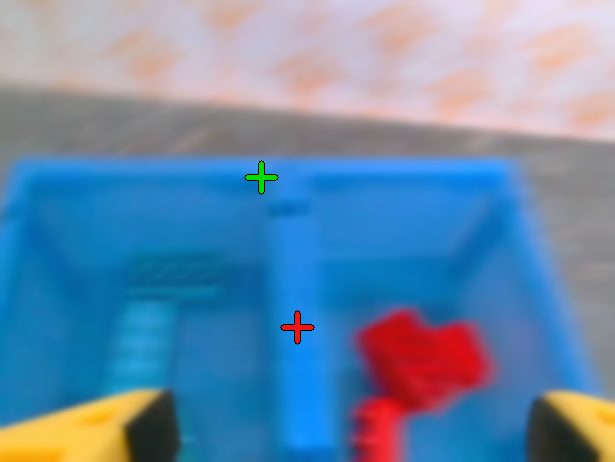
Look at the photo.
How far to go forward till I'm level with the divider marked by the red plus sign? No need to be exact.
approx. 15 centimeters
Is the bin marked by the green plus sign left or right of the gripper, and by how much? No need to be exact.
6 centimeters to the left
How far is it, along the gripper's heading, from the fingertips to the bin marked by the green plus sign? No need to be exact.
approx. 23 centimeters
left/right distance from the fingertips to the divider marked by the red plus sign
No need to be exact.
3 centimeters to the left
